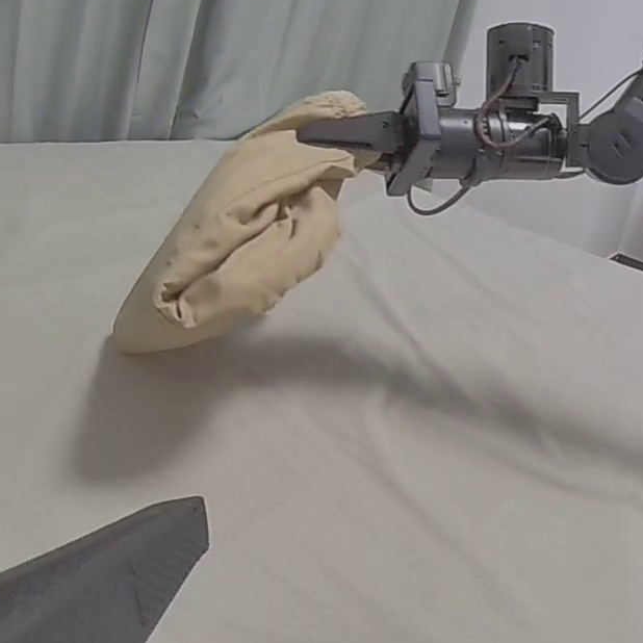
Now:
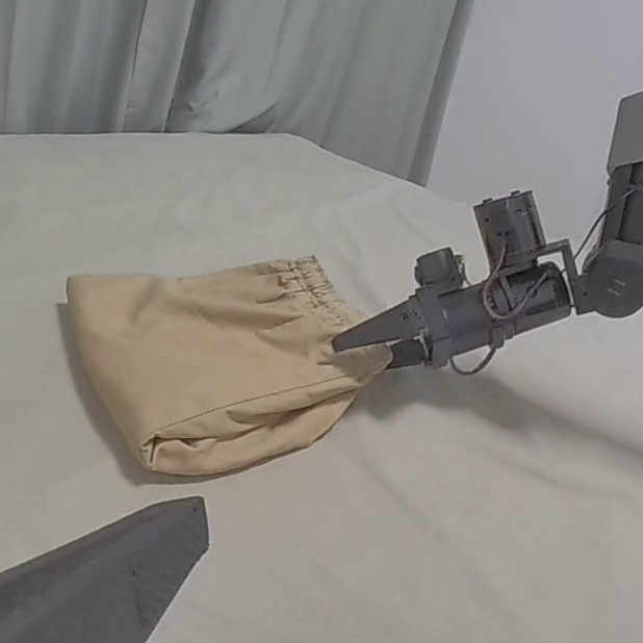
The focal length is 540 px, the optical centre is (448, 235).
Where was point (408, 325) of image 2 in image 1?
moved
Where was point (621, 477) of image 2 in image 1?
[633, 480]
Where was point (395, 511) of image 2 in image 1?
[408, 518]
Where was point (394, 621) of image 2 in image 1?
[409, 628]
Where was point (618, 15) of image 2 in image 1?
[621, 17]
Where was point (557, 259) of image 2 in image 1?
moved
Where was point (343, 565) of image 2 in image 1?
[357, 573]
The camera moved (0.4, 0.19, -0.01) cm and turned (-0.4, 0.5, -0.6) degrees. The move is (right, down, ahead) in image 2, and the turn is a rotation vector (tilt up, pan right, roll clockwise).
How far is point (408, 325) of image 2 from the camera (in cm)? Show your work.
In image 1: it moved, so can't triangulate
Depth ≈ 45.0 cm
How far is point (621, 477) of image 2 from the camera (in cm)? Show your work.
In image 1: (633, 480)
Lens distortion: too large to triangulate
Depth ≈ 45.8 cm
